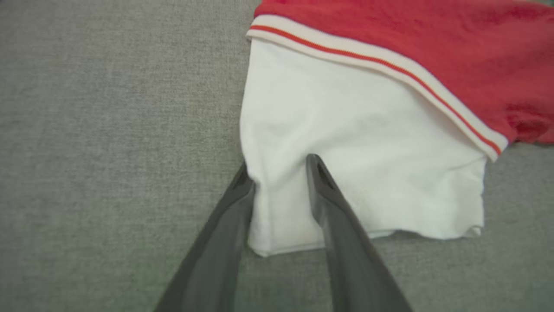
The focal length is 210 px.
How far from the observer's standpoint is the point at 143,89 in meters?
0.101

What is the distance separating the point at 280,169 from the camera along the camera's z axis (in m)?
0.097

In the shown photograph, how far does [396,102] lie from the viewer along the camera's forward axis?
0.112m

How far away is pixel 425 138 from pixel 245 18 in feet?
0.429

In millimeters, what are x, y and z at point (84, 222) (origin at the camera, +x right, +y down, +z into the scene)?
(-72, 27, 76)

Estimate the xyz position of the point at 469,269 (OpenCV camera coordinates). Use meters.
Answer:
(0.091, 0.057, 0.095)

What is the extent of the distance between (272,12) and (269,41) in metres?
0.017

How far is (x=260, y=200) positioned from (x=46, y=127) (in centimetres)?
9.8

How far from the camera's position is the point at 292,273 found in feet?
0.269

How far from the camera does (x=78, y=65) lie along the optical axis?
0.101 meters

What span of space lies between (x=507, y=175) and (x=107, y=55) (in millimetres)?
234

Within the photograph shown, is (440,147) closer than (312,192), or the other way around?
(312,192)

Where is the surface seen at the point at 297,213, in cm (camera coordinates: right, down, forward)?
(0.9, 2.8, 9.3)

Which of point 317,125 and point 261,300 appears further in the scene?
point 317,125

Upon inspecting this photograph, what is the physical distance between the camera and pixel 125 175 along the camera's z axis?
0.084m

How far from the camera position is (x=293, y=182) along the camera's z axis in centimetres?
9.8

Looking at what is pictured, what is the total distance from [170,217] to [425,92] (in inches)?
5.29

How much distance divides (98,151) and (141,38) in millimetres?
69

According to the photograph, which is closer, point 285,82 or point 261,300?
point 261,300

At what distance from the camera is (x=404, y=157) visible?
107 millimetres

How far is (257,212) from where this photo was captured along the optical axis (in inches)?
3.43
